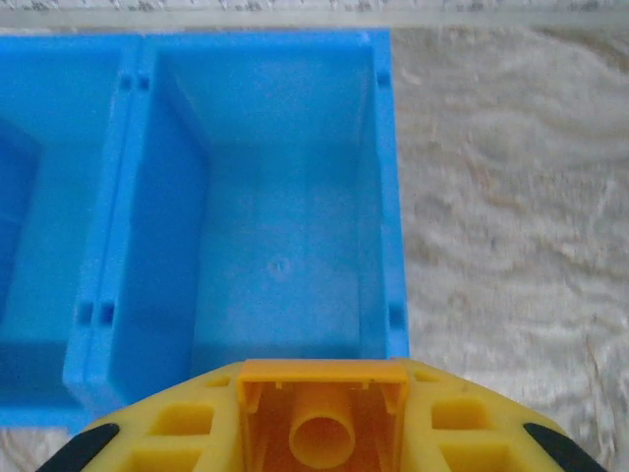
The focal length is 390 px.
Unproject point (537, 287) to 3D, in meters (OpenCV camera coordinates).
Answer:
(0.171, 0.040, 0.295)

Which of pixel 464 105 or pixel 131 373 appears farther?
pixel 464 105

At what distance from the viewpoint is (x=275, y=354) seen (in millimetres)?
284

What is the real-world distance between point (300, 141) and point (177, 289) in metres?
0.16

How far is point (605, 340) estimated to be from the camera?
28.2cm

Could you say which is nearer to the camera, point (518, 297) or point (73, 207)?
point (518, 297)

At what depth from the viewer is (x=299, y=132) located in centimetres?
31.5

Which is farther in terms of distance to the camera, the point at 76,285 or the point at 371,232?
the point at 76,285

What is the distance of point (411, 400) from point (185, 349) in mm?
237

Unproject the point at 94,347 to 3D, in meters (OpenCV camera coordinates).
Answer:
(-0.106, 0.054, 0.183)

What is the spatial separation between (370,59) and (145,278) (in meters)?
0.19

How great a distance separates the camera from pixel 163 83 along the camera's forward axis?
23.8 cm

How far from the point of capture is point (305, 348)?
284mm

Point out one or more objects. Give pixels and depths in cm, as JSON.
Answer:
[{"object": "yellow-orange brick", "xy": [324, 408], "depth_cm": 7.1}]

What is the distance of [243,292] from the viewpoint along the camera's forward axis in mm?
298

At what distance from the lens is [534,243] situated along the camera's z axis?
1.001 ft

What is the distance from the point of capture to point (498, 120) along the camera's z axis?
0.34 m

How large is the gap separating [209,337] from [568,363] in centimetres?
26.6
